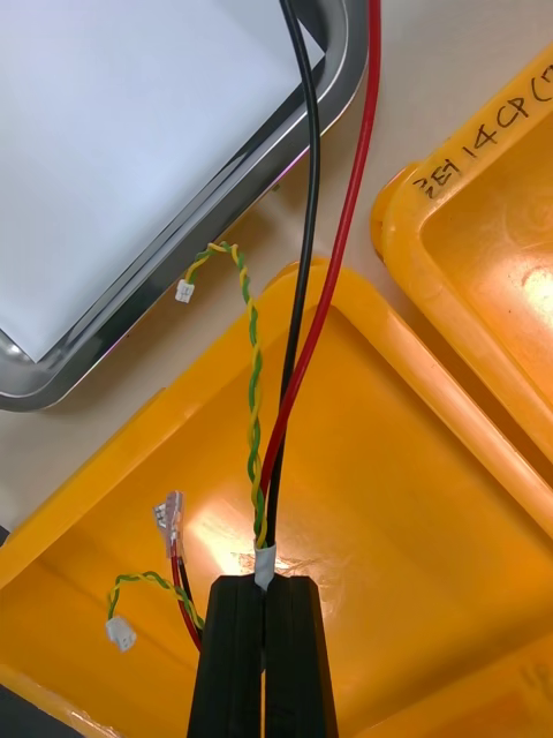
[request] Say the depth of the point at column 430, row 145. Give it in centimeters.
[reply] 21 cm
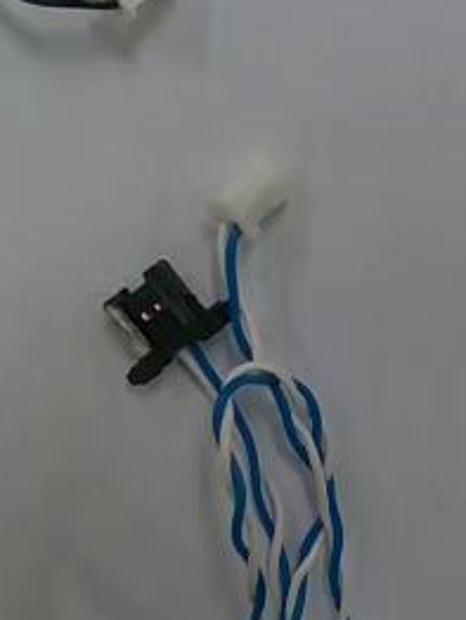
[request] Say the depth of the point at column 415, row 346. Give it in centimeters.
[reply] 11 cm
